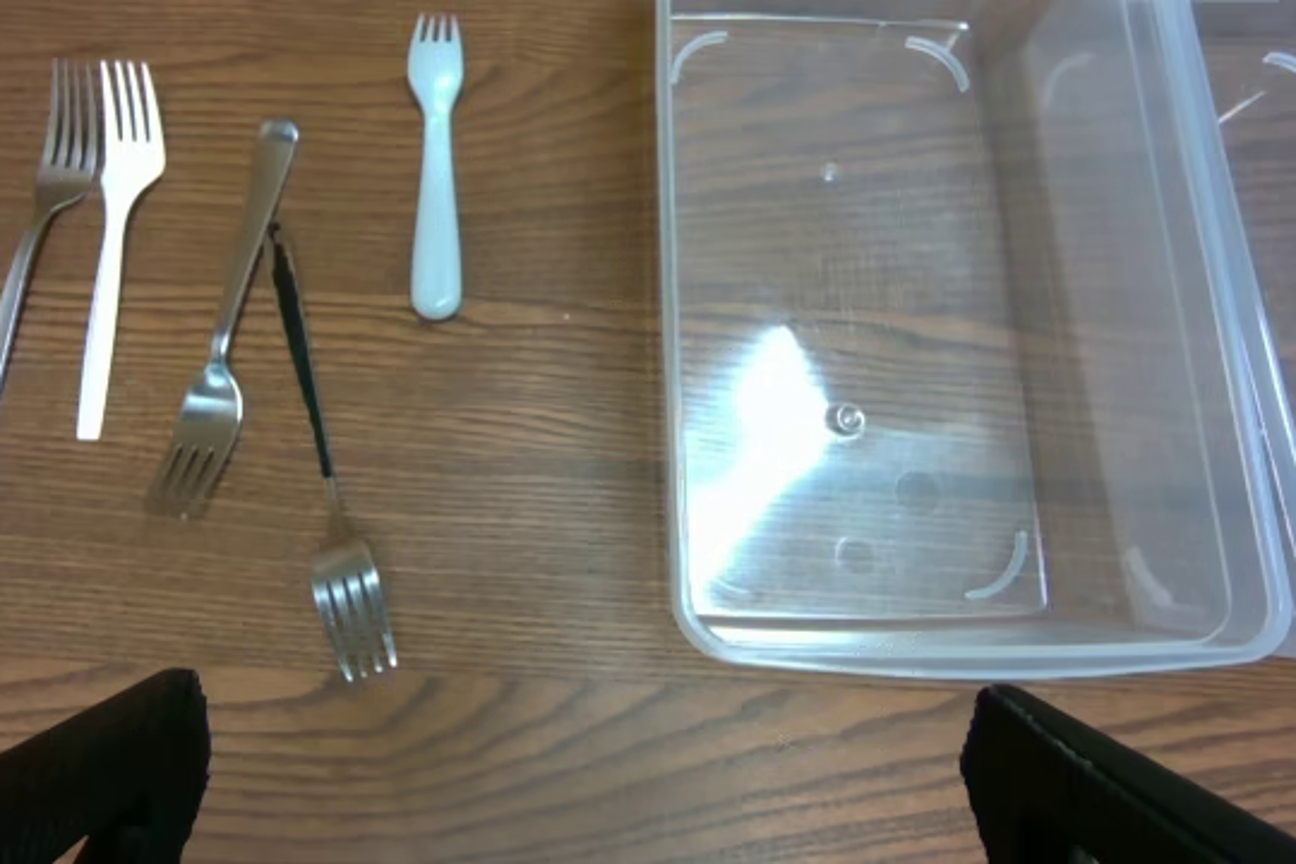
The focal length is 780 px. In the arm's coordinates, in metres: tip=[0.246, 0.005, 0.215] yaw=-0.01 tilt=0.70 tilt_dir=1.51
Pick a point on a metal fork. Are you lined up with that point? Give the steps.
Metal fork: pixel (68, 164)
Where the gripper would land if lowered straight down: (561, 654)
Offset right in the picture ≈ -0.227 m
Offset up in the picture ≈ 0.213 m
Picture right, in the arm's axes = (cos(yaw), sin(yaw)) = (cos(-0.01), sin(-0.01)) = (1.000, -0.010)
Picture up, in the arm's axes = (-sin(yaw), cos(yaw)) = (0.010, 1.000)
Move = offset right * picture right + offset up * picture up = -0.227 * (1.000, -0.010) + 0.213 * (0.010, 1.000) = (-0.225, 0.215) m
New position = tip + move = (0.246, 0.005) + (-0.225, 0.215) = (0.021, 0.220) m
Distance to move = sqrt((-0.225)^2 + 0.215^2) = 0.311 m
Lined up (within 0.02 m)? 0.311 >= 0.02, so no
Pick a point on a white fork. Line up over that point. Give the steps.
White fork: pixel (133, 116)
Where the gripper would land if lowered straight down: (561, 654)
Offset right in the picture ≈ -0.201 m
Offset up in the picture ≈ 0.238 m
Picture right, in the arm's axes = (cos(yaw), sin(yaw)) = (cos(-0.01), sin(-0.01)) = (1.000, -0.010)
Picture up, in the arm's axes = (-sin(yaw), cos(yaw)) = (0.010, 1.000)
Move = offset right * picture right + offset up * picture up = -0.201 * (1.000, -0.010) + 0.238 * (0.010, 1.000) = (-0.199, 0.240) m
New position = tip + move = (0.246, 0.005) + (-0.199, 0.240) = (0.047, 0.245) m
Distance to move = sqrt((-0.199)^2 + 0.240^2) = 0.312 m
Already lined up (within 0.02 m)? 0.312 >= 0.02, so no
